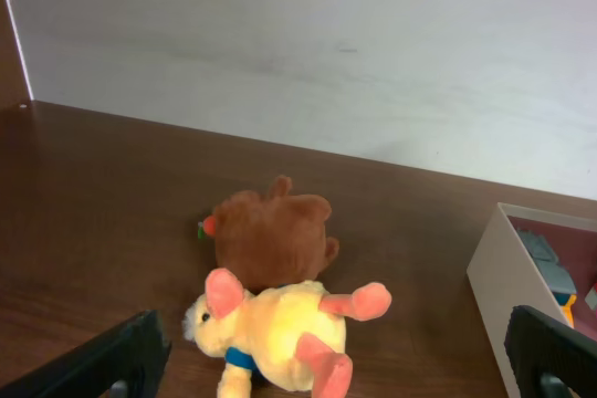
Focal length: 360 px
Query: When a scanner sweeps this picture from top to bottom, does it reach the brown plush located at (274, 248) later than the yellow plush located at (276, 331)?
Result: no
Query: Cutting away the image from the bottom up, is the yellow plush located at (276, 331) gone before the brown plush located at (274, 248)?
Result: yes
